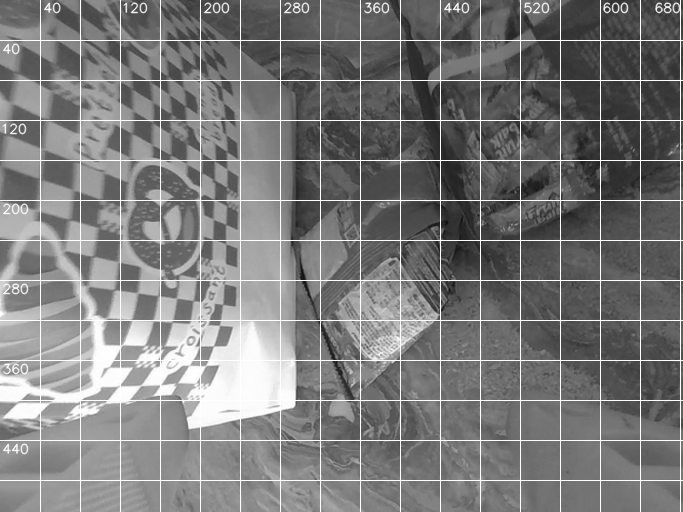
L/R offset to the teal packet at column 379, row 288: right 2 centimeters
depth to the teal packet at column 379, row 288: 26 centimeters
